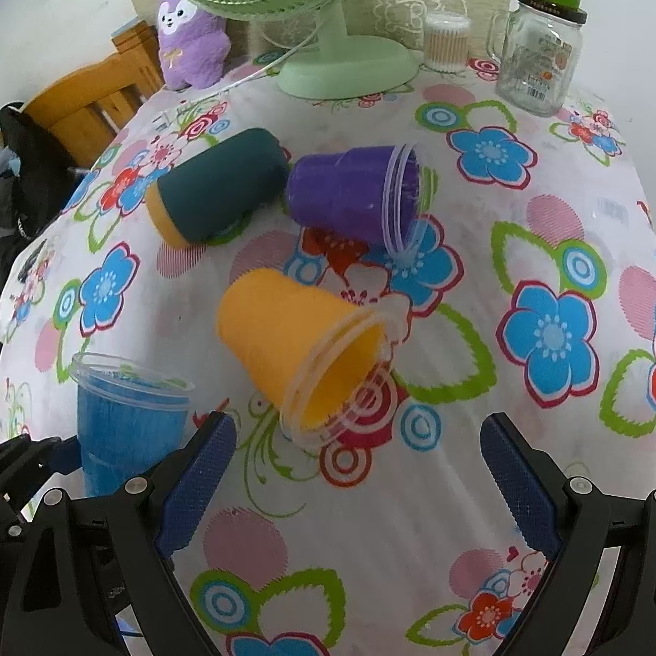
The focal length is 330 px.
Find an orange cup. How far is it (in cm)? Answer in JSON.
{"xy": [302, 351], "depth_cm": 13.2}
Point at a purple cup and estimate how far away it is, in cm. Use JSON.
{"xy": [355, 198], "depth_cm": 17.4}
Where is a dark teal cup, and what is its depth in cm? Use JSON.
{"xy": [216, 193], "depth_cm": 20.9}
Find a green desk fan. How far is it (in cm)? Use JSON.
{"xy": [344, 61], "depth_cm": 29.7}
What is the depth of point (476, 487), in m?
0.164
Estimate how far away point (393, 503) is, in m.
0.167
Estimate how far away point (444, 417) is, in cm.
18.1
